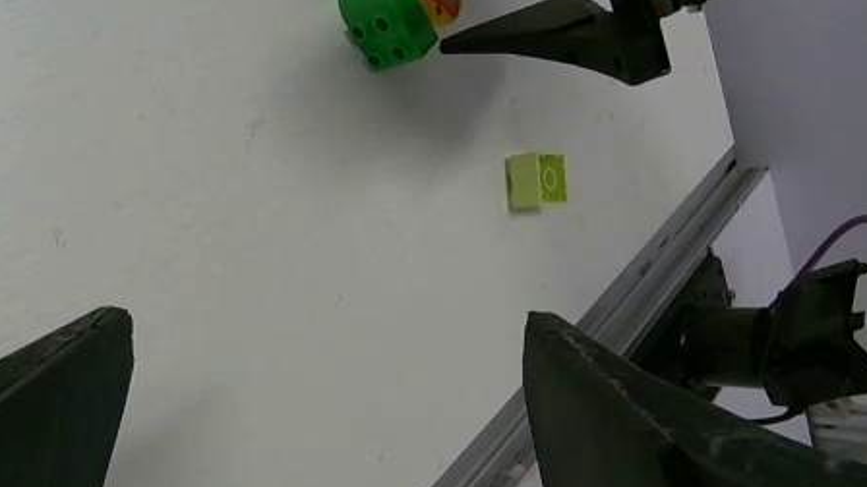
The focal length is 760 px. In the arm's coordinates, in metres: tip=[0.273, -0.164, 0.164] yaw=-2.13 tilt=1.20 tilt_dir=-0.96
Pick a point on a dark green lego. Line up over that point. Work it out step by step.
Dark green lego: pixel (380, 8)
Spot straight below the gripper: (21, 334)
Gap right in the image ~ 0.145 m
Gap up in the image ~ 0.157 m
Image right, in the arm's axes = (cos(yaw), sin(yaw)) = (cos(-2.13), sin(-2.13)) = (-0.531, -0.848)
Image up, in the arm's axes = (-sin(yaw), cos(yaw)) = (0.848, -0.531)
Move = gap right * image right + gap up * image up = 0.145 * (-0.531, -0.848) + 0.157 * (0.848, -0.531) = (0.056, -0.206) m
New position = tip + move = (0.273, -0.164) + (0.056, -0.206) = (0.329, -0.370) m
Length of the move = sqrt(0.056**2 + (-0.206)**2) = 0.213 m
Lined up already (within 0.02 m)? 0.213 >= 0.02, so no
